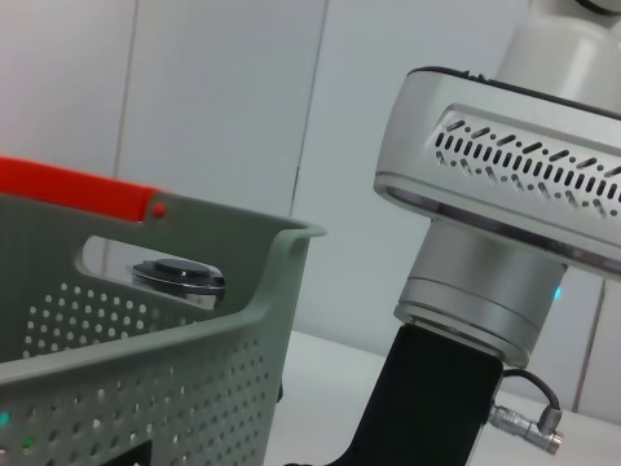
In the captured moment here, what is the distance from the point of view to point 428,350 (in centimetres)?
27.9

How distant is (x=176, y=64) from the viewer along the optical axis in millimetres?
734

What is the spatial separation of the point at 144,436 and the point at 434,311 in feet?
0.380

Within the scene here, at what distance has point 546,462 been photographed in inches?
27.43

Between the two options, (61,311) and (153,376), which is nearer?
(153,376)

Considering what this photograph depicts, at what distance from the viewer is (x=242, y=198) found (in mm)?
906

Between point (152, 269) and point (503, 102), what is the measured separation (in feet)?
1.393

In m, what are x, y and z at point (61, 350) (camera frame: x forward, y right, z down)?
(0.501, -0.161, 0.076)

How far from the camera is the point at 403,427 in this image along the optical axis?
0.275m

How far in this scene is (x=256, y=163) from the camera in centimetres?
92.3

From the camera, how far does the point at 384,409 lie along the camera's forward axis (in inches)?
10.96

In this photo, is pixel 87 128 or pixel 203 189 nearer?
pixel 87 128

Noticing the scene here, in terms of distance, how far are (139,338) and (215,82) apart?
566mm

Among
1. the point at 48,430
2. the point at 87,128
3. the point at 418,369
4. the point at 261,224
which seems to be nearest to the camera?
the point at 48,430

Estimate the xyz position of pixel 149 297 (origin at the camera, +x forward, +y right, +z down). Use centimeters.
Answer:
(48.1, -9.9, 4.0)

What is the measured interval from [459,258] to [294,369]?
0.582 metres

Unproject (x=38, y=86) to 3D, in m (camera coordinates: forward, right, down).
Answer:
(0.576, -0.199, -0.108)

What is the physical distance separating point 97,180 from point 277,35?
468 millimetres

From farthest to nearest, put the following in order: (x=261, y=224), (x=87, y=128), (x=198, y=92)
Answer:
(x=198, y=92) > (x=87, y=128) > (x=261, y=224)

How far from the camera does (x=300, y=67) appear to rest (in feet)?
3.213

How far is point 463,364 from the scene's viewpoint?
0.275 metres

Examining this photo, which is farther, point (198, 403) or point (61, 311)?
point (61, 311)

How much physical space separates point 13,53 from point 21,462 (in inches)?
15.38
